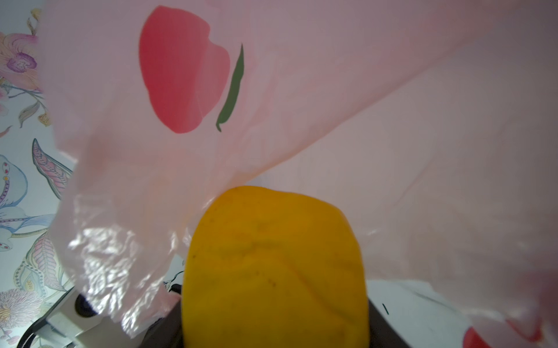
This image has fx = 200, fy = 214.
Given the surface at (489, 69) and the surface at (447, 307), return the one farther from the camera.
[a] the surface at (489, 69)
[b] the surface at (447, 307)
b
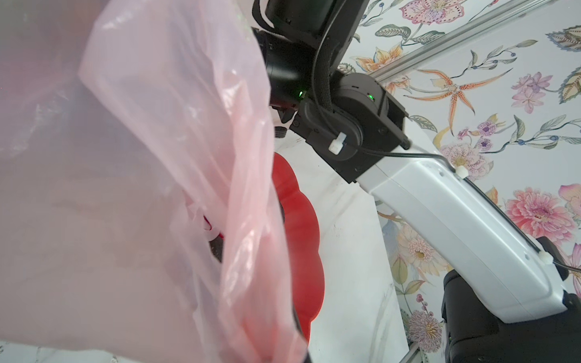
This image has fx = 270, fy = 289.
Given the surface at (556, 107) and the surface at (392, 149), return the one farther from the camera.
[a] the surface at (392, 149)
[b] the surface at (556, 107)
b
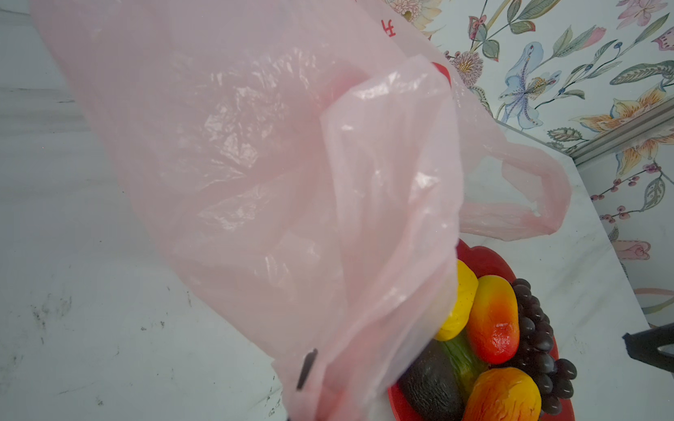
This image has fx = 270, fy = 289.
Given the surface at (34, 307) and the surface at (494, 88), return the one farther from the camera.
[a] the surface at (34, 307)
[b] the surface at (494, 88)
b
